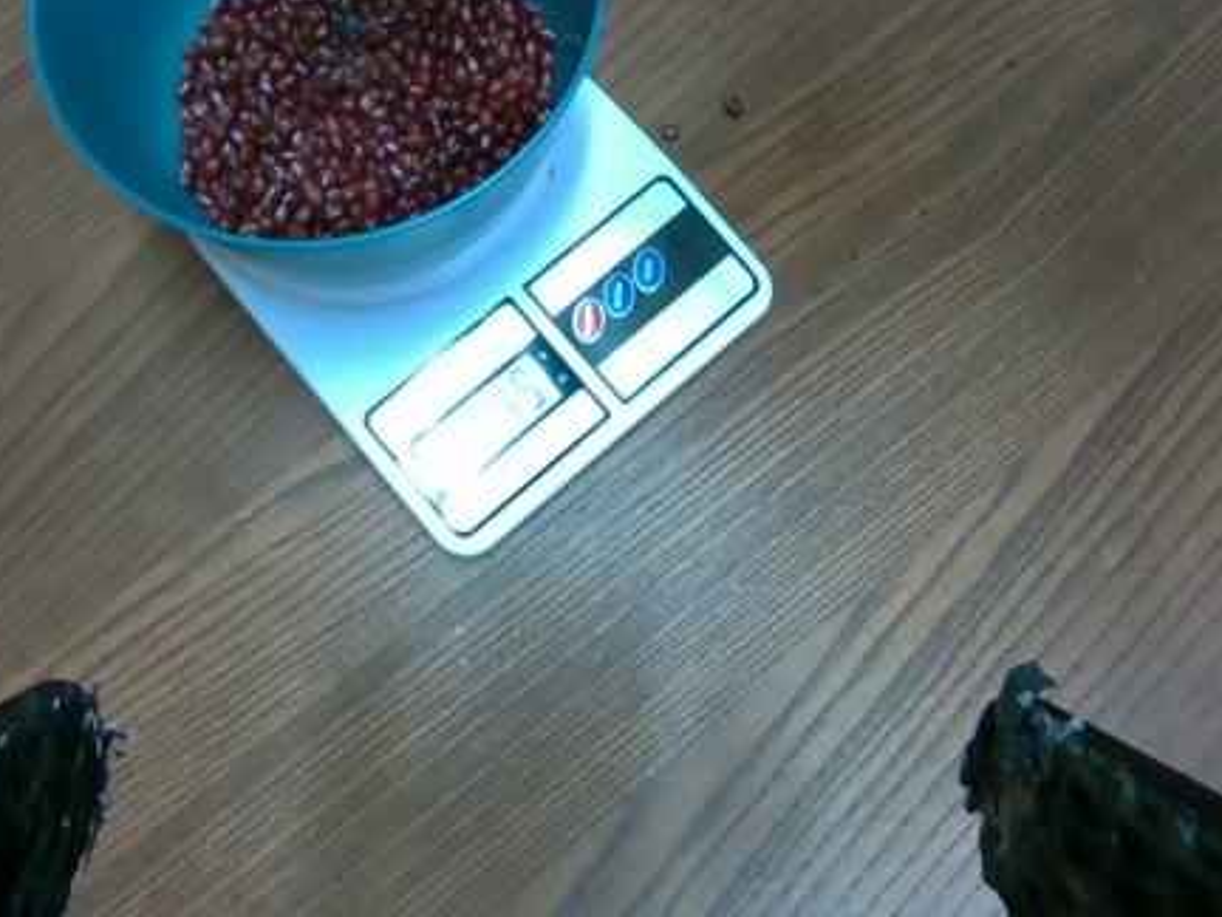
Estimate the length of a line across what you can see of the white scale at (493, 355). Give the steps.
True size ≈ 15.2 cm
Edge pixels: (329, 406), (650, 142)
Size in the image = √((650 - 329)² + (406 - 142)²) = 416 px
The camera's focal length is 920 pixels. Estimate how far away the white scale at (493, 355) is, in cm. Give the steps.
Distance from the camera = focal length × true size / size in the image = 920 × 15.2 / 416 = 33.6 cm
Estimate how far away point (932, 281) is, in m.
0.35
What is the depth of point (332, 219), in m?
0.30
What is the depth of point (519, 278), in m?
0.33
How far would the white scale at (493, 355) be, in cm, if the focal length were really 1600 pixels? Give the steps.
Distance from the camera = focal length × true size / size in the image = 1600 × 15.2 / 416 = 58.5 cm
